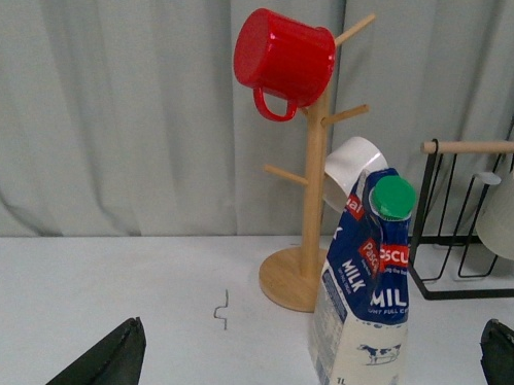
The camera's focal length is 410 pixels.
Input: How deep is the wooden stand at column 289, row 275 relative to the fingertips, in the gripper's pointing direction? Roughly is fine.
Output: Roughly 34 cm.
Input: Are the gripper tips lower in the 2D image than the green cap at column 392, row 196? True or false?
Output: True.
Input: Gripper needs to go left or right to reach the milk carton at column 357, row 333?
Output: Right.
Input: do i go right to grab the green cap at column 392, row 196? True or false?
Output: True.
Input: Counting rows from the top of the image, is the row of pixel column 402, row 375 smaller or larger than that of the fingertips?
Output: Larger.
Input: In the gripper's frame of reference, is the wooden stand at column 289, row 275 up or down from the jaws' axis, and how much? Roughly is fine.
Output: Down 23 cm.
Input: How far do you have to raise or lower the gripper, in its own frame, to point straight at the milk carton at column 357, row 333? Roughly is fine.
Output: Down 15 cm.
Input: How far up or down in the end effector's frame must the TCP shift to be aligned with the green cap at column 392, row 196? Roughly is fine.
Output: Down 5 cm.
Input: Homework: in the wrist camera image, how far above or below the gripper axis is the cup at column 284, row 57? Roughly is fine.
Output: Up 3 cm.
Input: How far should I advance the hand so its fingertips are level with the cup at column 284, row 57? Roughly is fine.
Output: Roughly 29 cm.
